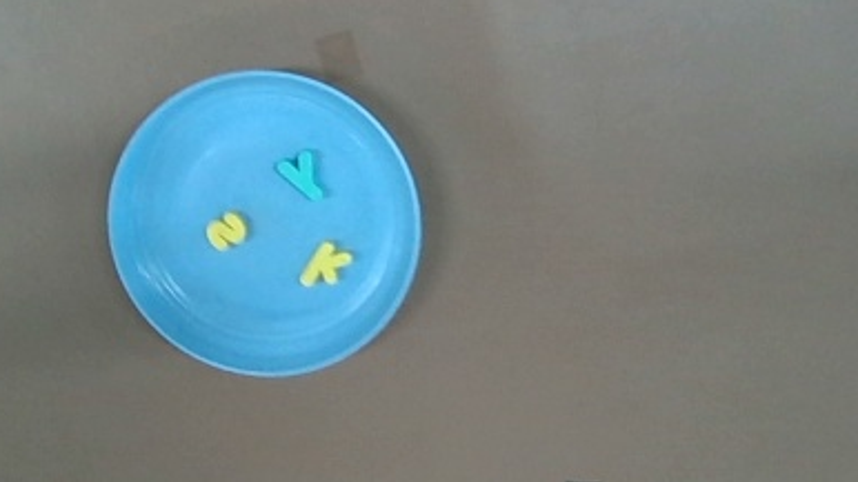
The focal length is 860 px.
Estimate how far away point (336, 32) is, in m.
0.546
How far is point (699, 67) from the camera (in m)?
0.542
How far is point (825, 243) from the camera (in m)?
0.559
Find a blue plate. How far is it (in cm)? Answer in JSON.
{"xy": [263, 201], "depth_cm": 56.2}
